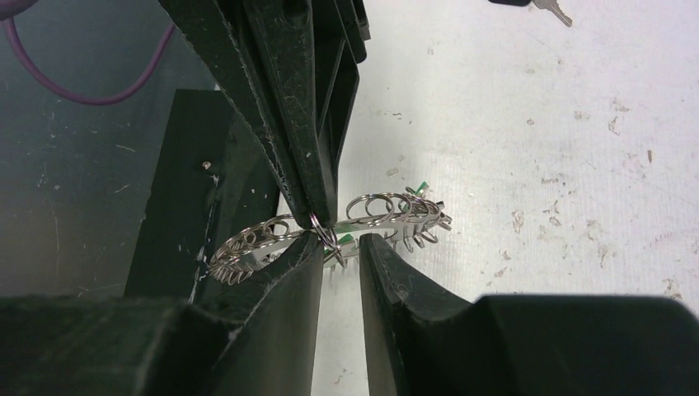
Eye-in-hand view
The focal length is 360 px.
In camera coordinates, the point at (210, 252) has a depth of 345 mm.
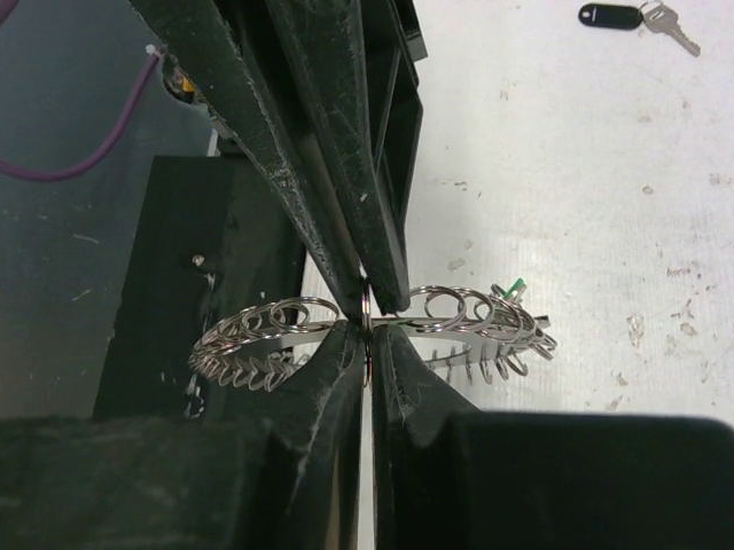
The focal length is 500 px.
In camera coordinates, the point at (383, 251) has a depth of 127 mm.
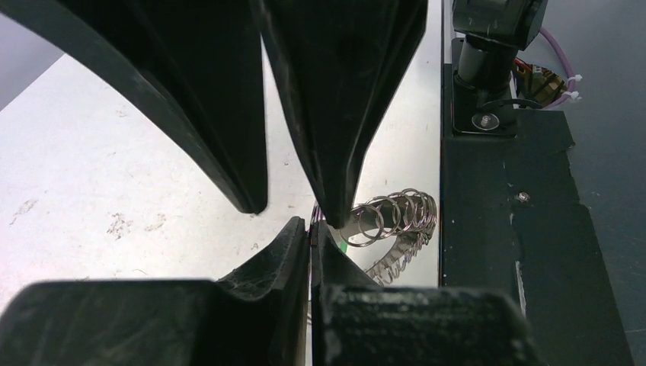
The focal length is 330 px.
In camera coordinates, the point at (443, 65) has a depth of 472 mm.
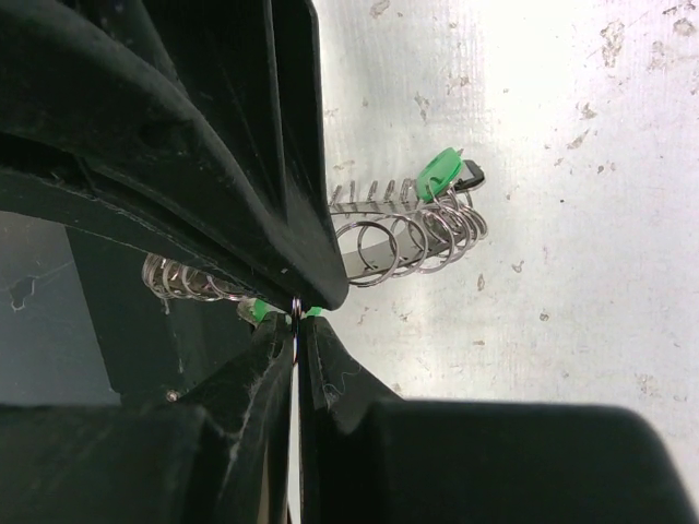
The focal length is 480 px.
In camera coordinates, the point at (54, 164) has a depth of 70 mm.
